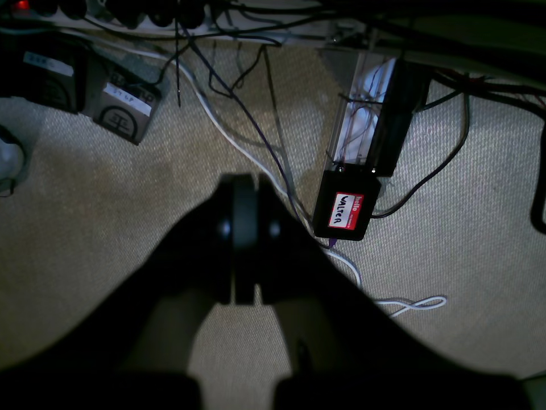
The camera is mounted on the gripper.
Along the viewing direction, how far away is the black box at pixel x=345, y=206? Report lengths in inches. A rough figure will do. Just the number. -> 19
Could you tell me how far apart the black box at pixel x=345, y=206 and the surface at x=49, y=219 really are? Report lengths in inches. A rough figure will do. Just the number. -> 21
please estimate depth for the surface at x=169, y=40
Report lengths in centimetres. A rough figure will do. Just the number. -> 41
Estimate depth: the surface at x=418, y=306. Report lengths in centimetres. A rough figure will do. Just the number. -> 65
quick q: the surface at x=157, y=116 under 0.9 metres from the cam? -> yes
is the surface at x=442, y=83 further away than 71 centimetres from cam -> no
